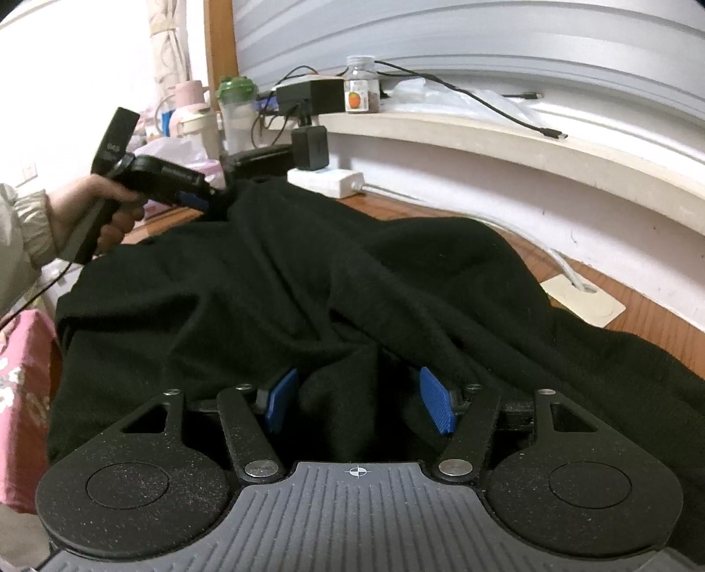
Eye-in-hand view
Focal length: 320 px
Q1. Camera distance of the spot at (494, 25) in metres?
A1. It's about 0.283 metres away.

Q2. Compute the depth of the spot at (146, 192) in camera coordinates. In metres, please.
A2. Depth: 0.302 metres.

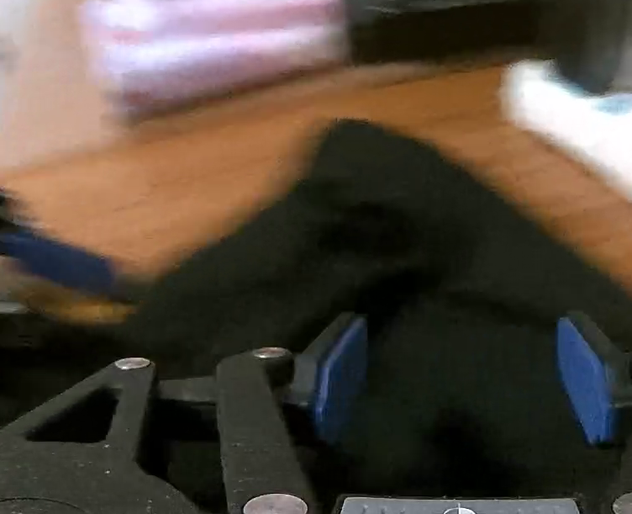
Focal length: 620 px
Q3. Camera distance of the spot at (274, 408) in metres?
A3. It's about 0.086 metres away.

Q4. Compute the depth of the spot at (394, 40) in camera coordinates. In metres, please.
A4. Depth: 0.400 metres.

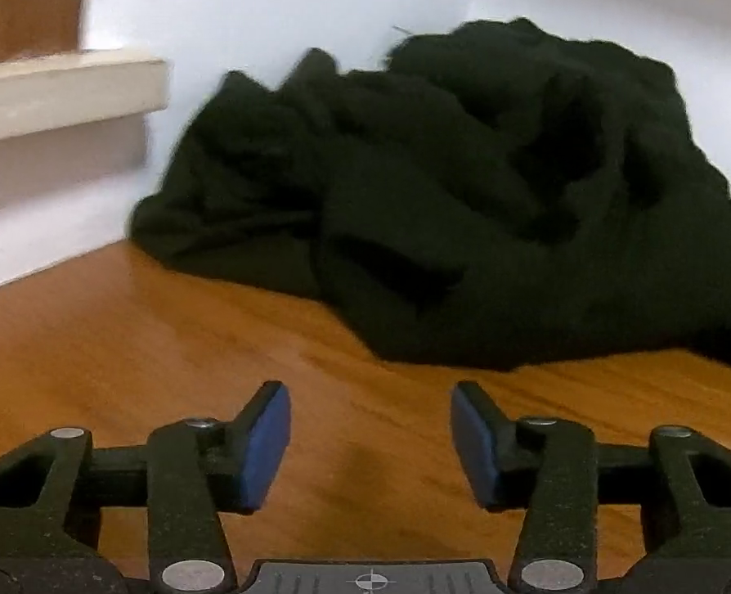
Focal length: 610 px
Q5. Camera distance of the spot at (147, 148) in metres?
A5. It's about 0.330 metres away.

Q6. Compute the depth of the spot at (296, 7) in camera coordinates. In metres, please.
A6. Depth: 0.406 metres.

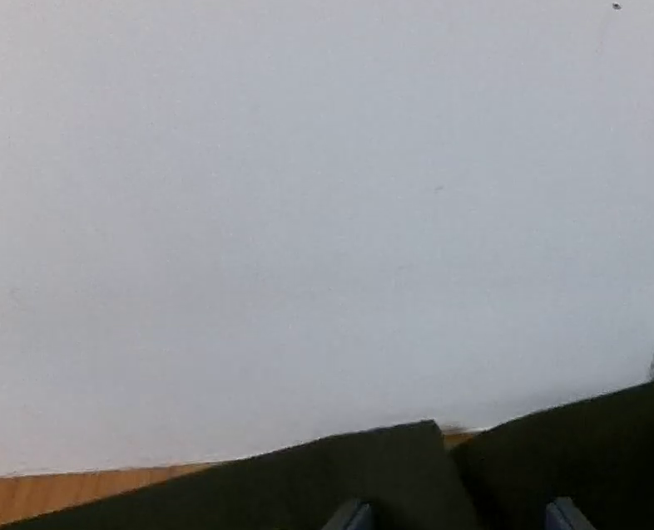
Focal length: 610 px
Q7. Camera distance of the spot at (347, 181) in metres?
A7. It's about 0.161 metres away.

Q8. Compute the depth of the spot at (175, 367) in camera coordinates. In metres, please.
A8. Depth: 0.187 metres.

